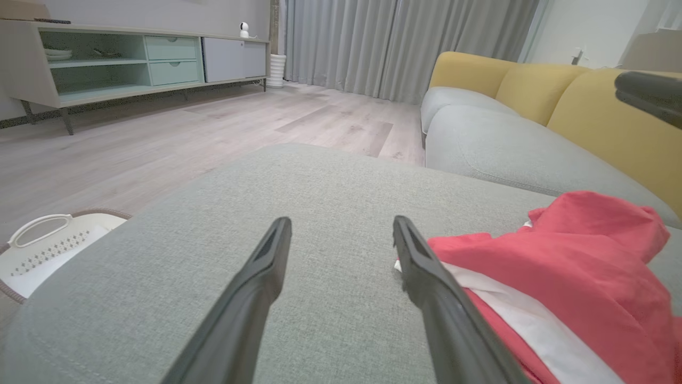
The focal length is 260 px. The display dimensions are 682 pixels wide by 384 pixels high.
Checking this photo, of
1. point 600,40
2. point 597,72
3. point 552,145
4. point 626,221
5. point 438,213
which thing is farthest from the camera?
point 600,40

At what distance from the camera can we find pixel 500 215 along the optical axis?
344mm

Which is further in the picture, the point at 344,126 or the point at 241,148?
the point at 344,126

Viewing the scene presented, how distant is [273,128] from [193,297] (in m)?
1.71

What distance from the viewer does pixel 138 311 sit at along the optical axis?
193 millimetres

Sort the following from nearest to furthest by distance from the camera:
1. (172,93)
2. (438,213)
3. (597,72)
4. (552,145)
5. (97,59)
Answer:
(438,213) → (552,145) → (597,72) → (97,59) → (172,93)

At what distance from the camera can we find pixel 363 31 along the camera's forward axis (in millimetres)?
3276

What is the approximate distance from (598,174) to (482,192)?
532 millimetres

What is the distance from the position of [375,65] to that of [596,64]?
7.846 ft

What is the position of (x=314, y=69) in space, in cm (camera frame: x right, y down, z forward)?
(-37.1, -190.1, 364.8)

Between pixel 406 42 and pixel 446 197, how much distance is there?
11.612ft

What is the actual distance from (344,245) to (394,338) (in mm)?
98

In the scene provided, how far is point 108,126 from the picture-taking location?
4.702 ft

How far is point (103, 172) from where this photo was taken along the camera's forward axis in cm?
102.2

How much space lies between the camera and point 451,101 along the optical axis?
5.517ft

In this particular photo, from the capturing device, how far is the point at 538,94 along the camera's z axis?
62.02 inches

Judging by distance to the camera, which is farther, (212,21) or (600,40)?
(212,21)

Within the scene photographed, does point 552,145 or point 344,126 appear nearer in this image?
point 552,145

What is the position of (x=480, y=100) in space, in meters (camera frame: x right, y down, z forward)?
(0.992, -0.741, 1.822)

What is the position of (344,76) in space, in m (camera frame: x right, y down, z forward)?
(0.056, -1.776, 3.584)

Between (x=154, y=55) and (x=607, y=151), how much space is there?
235.4 centimetres

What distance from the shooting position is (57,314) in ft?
0.63

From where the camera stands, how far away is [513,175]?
0.62m
